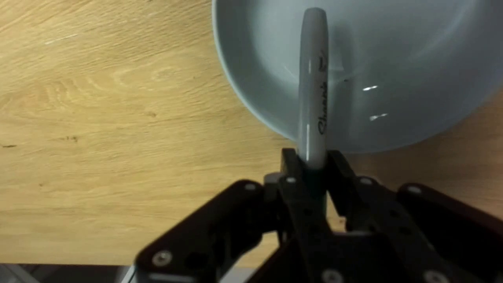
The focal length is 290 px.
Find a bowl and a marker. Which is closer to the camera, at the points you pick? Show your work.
Bowl: at (393, 135), depth ≈ 20.6 cm
Marker: at (312, 86), depth ≈ 15.4 cm
Depths: 15.4 < 20.6
Answer: marker
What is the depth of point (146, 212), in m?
0.419
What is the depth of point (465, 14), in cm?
19.2
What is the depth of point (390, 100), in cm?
22.0
